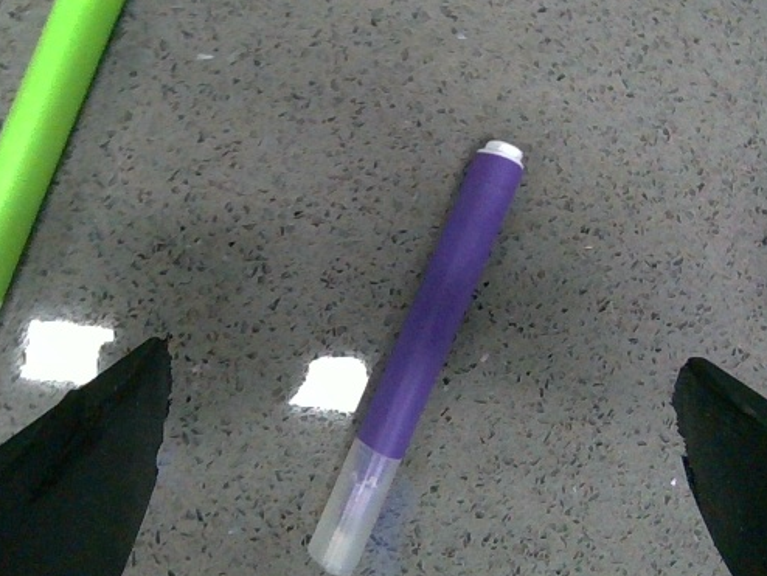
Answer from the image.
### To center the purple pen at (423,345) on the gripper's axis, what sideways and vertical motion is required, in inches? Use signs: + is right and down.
0.3, 1.9

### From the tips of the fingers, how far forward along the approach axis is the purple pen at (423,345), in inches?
2.3

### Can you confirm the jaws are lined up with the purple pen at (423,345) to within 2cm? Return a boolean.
False

